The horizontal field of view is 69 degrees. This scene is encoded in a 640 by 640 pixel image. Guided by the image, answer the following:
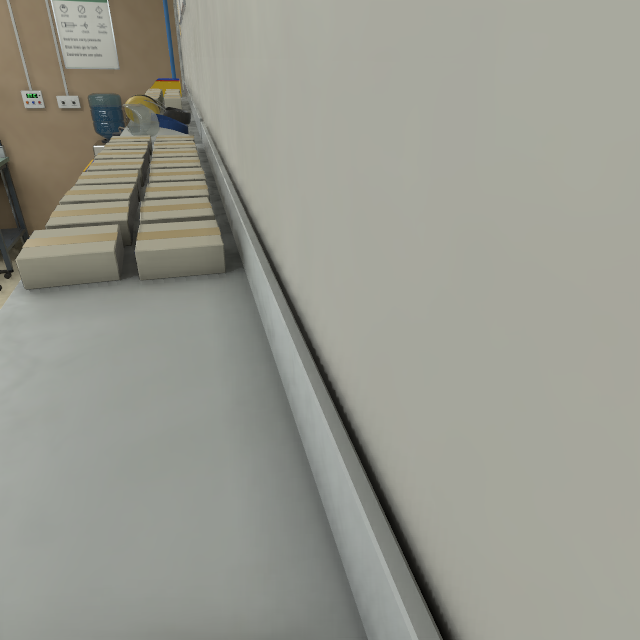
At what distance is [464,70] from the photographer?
3.68 inches

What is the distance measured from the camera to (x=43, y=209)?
4491mm

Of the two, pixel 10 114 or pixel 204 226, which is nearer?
pixel 204 226

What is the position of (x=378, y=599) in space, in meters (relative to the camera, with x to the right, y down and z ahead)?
(0.019, 0.090, 0.150)

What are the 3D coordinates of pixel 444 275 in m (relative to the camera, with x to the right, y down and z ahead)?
(0.030, -0.011, 0.110)

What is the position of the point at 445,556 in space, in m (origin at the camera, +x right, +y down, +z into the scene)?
(0.034, 0.064, 0.127)

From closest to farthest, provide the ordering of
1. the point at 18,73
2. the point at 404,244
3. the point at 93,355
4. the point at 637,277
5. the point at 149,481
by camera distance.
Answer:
the point at 637,277, the point at 404,244, the point at 149,481, the point at 93,355, the point at 18,73

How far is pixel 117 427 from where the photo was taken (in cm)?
26.4

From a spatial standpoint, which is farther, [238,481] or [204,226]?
[204,226]

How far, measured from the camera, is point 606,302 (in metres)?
0.07

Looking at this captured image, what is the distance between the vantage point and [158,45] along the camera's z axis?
411.2 cm

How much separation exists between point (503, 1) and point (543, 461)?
0.08 metres

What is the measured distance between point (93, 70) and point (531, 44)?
4.96 m

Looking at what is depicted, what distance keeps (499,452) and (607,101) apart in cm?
6.6

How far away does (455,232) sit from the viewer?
0.10 m

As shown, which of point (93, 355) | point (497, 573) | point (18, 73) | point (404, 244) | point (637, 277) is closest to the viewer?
point (637, 277)

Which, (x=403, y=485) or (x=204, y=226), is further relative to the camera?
(x=204, y=226)

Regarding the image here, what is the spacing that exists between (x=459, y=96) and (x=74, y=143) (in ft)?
16.55

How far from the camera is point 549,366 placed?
0.261 ft

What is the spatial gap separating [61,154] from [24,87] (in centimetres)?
57.9

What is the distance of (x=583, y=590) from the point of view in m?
0.08

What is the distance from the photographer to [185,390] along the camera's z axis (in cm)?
29.4

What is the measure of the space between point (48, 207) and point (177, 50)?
6.300 feet
